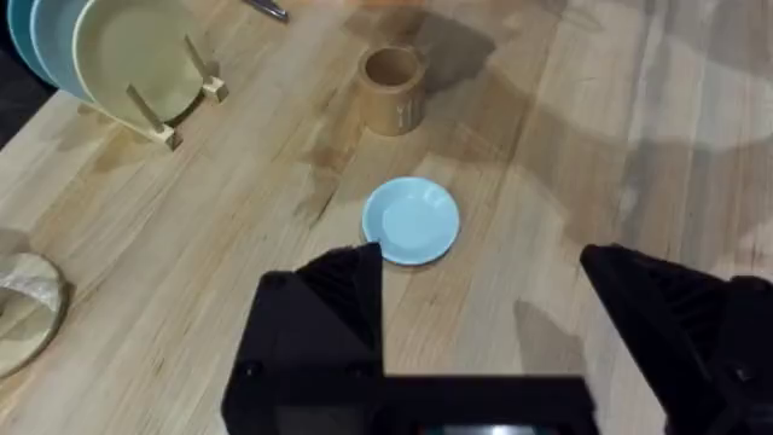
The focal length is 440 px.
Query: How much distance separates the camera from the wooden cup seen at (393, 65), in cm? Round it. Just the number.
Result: 39
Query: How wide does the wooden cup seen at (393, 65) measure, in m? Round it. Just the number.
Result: 0.05
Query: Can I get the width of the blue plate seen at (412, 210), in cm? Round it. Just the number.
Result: 8
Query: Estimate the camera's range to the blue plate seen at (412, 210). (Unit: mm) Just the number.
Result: 368
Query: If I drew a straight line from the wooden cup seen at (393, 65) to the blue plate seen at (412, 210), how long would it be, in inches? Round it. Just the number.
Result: 5
